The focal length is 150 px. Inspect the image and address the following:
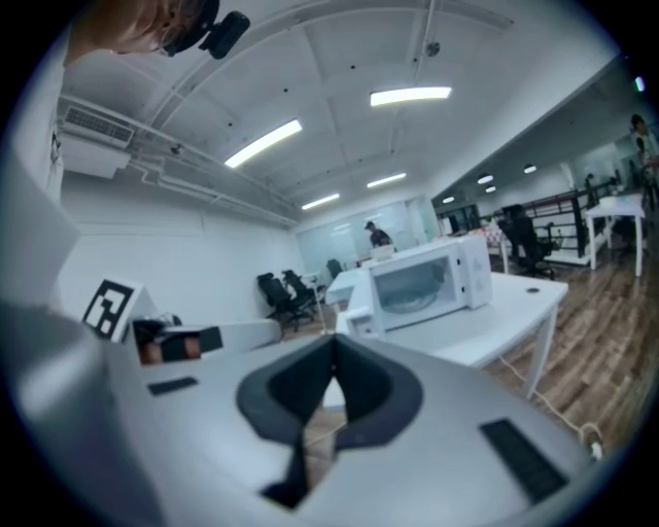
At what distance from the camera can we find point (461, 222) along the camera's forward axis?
494.1 cm

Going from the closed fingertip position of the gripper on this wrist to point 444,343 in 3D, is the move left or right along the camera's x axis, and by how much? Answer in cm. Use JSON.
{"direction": "right", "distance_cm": 32.5}

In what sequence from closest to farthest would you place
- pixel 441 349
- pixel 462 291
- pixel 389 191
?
pixel 441 349 → pixel 462 291 → pixel 389 191

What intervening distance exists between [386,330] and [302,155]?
431.3 cm

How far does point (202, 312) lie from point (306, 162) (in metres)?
4.302

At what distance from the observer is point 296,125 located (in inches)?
63.20

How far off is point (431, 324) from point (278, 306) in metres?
2.897

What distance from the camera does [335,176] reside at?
15.393 feet

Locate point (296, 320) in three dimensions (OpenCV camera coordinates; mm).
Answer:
(-776, 1295, 3028)

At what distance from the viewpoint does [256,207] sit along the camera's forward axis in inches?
139.52

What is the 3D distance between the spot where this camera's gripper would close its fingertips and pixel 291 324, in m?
3.208

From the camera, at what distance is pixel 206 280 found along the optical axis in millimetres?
2342

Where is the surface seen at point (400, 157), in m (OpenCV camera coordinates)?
(2.167, -3.273, 4.308)

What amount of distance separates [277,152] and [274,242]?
103.70 inches

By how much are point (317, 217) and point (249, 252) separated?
2.973 metres

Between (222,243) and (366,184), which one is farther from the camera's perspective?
(366,184)

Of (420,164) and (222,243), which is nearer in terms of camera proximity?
(222,243)

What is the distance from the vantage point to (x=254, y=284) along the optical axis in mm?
3493

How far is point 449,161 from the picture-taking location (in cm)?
324.2

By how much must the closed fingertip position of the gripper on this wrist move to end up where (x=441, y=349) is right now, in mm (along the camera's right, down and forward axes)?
(303, 198, 232)

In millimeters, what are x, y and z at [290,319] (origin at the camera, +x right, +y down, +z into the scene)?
(-896, 1293, 3066)

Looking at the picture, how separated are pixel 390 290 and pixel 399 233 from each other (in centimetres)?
513.9

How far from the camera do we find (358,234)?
557.7 centimetres

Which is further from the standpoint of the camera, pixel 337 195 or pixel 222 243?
pixel 337 195

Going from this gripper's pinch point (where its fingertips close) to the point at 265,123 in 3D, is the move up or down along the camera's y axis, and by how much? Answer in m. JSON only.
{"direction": "up", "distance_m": 2.519}

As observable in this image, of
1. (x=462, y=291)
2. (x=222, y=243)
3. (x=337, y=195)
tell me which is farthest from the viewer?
(x=337, y=195)

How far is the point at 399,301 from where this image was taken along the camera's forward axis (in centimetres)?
66.0
